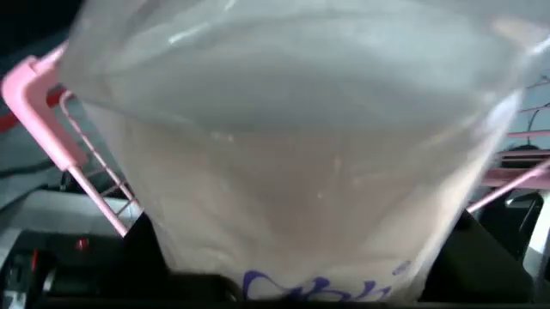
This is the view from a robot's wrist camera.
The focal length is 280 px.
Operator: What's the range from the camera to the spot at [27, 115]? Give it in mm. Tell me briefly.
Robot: It's about 217 millimeters away.
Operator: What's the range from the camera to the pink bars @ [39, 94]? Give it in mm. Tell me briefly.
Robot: It's about 228 millimeters away.
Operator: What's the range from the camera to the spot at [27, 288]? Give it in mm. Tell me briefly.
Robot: It's about 657 millimeters away.
